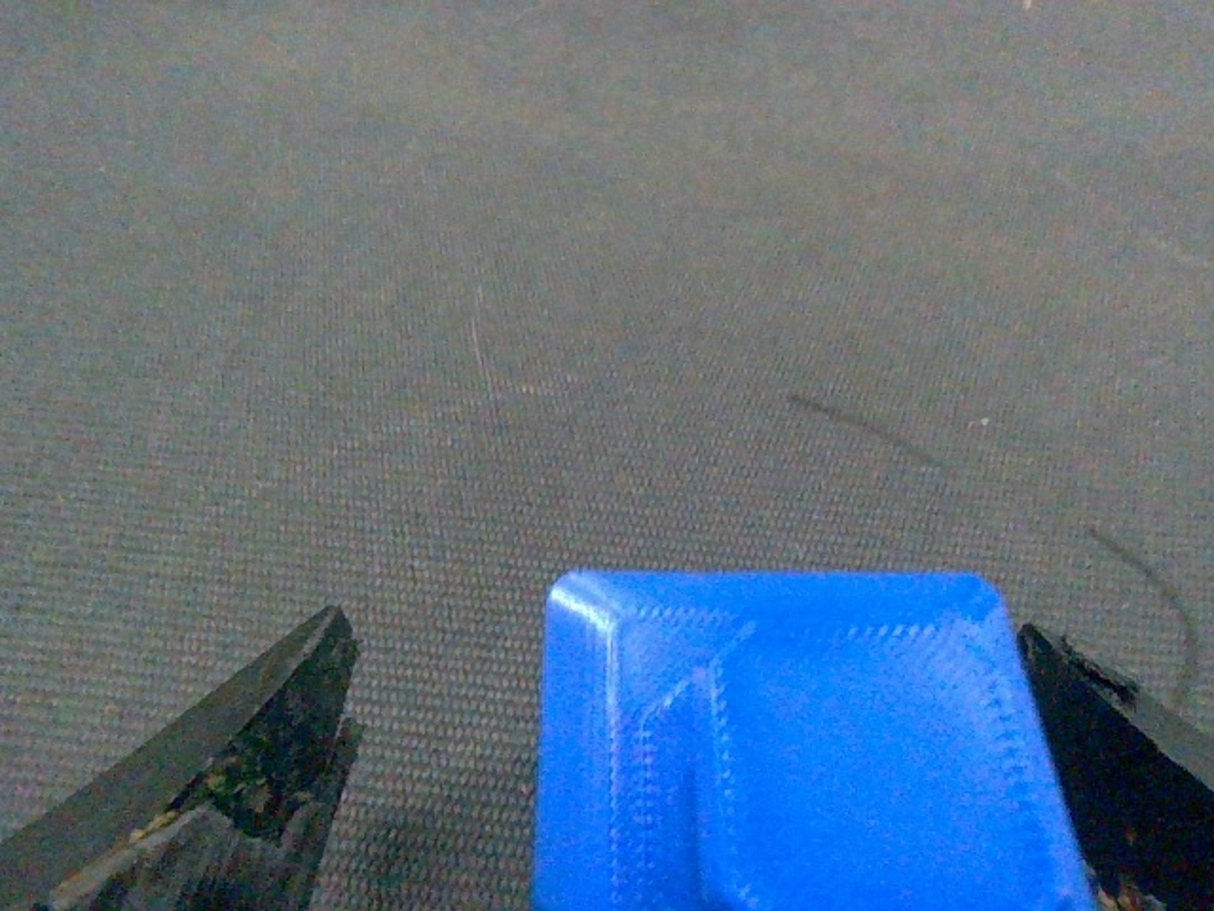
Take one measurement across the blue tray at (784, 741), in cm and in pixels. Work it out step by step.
Real span ≈ 4.5 cm
Edge pixels: (541, 741), (1044, 741)
Span in the image = 1044 − 541 = 503 px
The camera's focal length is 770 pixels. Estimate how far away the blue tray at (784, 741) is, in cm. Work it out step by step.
Depth = focal length × real span ÷ span in the image = 770 × 4.5 ÷ 503 = 6.9 cm
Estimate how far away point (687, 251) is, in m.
0.211
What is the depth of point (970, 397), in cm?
18.2
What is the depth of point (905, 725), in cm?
6.8
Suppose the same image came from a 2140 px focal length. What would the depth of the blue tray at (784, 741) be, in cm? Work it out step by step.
Depth = focal length × real span ÷ span in the image = 2140 × 4.5 ÷ 503 = 19.1 cm
